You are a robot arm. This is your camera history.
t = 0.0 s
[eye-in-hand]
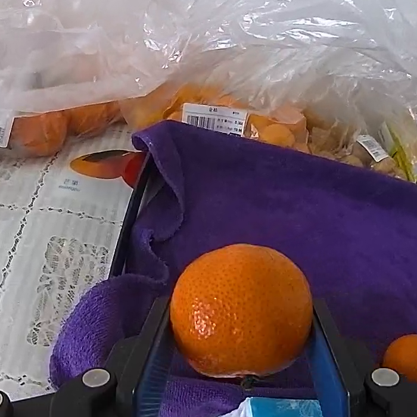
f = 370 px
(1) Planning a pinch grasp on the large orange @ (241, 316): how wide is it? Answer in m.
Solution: 0.039
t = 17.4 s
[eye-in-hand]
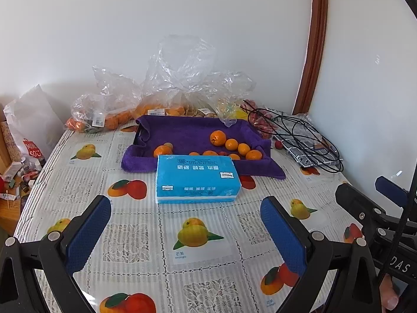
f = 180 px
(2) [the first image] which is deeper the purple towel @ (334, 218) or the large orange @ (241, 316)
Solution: purple towel
